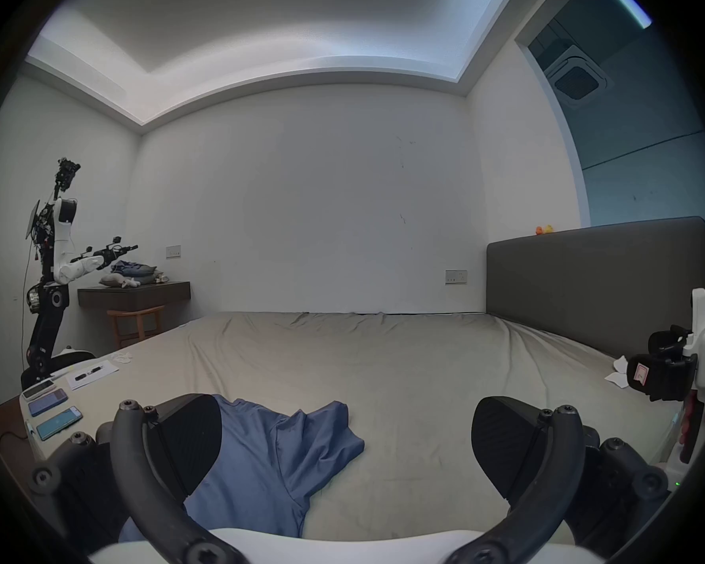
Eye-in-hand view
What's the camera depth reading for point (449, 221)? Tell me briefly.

Estimated at 1.47 m.

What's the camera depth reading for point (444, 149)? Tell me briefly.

Estimated at 1.43 m.

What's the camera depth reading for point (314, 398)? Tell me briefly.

Estimated at 0.50 m.

